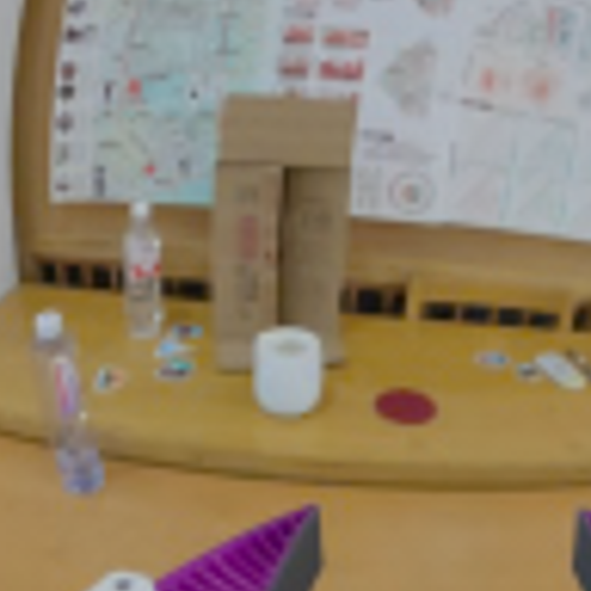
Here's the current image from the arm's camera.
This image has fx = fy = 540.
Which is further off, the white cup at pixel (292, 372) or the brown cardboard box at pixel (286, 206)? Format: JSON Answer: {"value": "brown cardboard box"}
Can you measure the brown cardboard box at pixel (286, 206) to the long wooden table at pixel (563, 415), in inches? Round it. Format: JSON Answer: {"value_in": 22}
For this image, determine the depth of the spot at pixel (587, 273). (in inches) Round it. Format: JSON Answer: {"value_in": 40}
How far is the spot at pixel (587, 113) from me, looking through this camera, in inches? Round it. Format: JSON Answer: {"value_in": 35}
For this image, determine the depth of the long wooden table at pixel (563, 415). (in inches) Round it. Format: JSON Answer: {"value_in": 29}
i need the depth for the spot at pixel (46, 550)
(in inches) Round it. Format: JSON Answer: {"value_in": 21}
